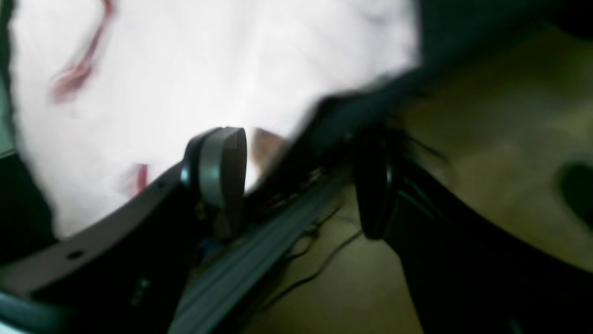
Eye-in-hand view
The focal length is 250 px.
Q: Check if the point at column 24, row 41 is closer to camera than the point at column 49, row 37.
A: no
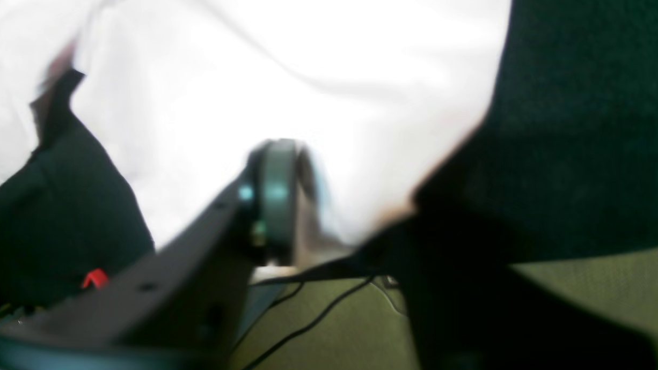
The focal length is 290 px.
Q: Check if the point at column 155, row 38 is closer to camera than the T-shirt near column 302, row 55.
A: no
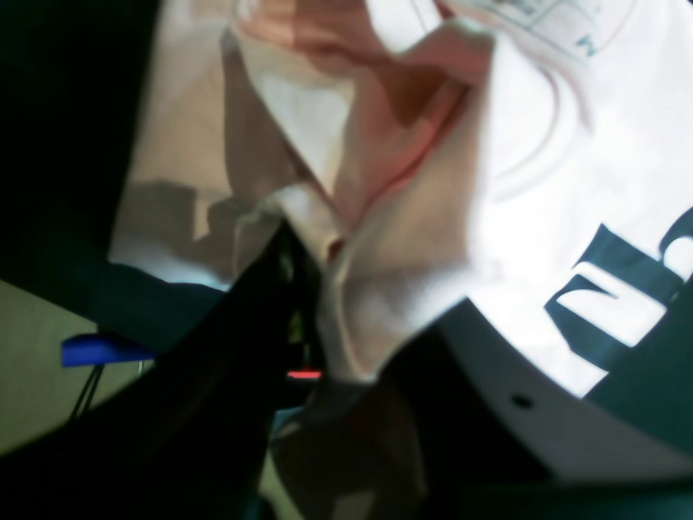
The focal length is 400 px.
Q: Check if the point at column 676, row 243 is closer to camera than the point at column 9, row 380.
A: yes
